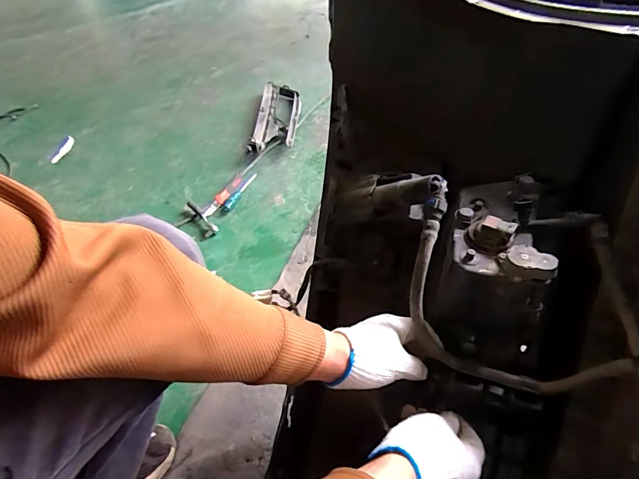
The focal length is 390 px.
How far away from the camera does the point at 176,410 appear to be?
70.3cm

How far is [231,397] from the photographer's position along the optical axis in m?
0.710

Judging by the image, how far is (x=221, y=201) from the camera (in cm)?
110.3

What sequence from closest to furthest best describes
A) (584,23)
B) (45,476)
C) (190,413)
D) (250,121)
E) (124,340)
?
(124,340) < (45,476) < (584,23) < (190,413) < (250,121)

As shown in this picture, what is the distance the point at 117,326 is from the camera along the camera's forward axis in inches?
12.00

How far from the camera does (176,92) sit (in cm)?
161.6

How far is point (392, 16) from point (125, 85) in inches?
62.37

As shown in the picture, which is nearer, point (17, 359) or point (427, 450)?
point (17, 359)

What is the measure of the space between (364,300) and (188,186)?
2.562ft

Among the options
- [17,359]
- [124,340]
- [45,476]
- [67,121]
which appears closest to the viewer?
[17,359]

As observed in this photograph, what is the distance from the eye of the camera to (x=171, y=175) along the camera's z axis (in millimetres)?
1227

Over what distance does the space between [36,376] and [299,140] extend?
1168 mm

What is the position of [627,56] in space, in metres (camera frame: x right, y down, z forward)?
(0.363, -0.216, 0.463)

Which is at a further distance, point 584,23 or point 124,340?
point 584,23

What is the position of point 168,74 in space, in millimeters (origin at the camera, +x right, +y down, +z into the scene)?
(-668, -728, 1736)

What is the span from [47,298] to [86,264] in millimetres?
32

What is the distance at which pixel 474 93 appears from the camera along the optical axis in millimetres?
581

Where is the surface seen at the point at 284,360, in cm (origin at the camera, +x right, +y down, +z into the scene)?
(-3.5, 11.9, 38.7)

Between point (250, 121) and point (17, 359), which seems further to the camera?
point (250, 121)

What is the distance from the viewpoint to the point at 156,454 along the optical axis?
0.609 m

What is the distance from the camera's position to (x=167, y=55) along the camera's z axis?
193.8 cm

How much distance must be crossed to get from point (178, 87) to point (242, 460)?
1.484 metres

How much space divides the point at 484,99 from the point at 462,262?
0.285 meters
